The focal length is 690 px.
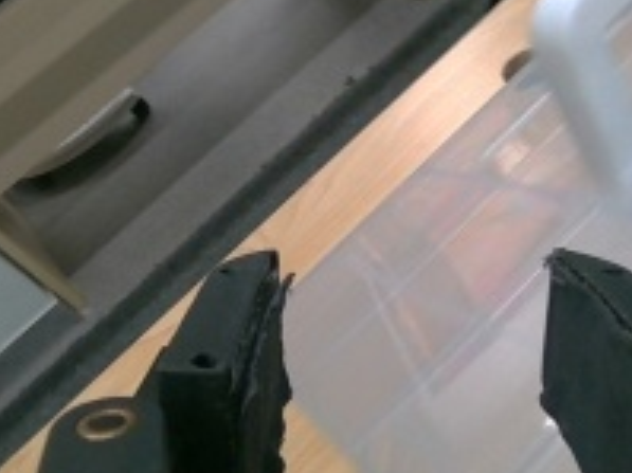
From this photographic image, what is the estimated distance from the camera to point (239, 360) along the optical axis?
0.08 metres

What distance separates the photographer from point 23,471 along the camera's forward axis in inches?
19.01

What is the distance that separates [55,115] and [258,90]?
0.58 metres

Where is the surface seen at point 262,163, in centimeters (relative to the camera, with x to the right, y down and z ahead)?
(-12.3, -16.8, 161.0)

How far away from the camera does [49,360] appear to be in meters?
1.49

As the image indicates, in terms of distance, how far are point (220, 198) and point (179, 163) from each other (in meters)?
0.22

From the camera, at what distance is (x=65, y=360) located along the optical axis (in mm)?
1466

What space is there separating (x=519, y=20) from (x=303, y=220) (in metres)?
0.25

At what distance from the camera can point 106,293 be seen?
5.072ft

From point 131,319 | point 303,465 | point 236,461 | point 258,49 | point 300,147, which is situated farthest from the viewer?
point 258,49

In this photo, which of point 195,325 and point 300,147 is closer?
point 195,325

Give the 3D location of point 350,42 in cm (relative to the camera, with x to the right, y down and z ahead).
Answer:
(9.1, -49.0, 176.3)

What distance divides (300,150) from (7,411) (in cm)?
83.8

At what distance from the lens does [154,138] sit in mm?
1871

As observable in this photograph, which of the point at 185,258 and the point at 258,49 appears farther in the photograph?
the point at 258,49

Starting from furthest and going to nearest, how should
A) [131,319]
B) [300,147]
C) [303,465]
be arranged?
[300,147]
[131,319]
[303,465]

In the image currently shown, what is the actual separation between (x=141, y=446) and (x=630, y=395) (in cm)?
5.3

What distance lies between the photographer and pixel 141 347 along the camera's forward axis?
51.5 cm

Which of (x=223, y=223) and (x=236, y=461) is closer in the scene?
(x=236, y=461)

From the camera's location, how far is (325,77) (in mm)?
1714

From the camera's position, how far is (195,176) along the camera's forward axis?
168.7 cm

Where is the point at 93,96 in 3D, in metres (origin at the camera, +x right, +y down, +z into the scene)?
(-0.442, -0.278, 1.400)
